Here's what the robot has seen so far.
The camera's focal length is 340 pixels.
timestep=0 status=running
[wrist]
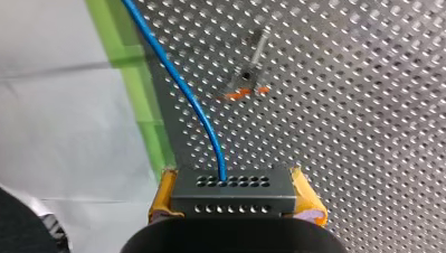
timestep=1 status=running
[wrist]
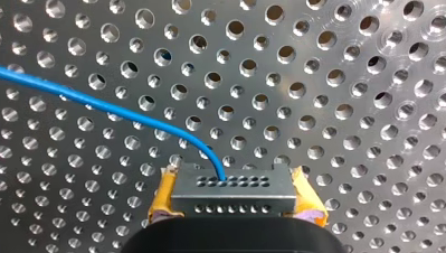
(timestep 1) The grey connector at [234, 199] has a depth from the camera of 10.8 centimetres.
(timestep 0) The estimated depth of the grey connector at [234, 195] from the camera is 10.8 centimetres.
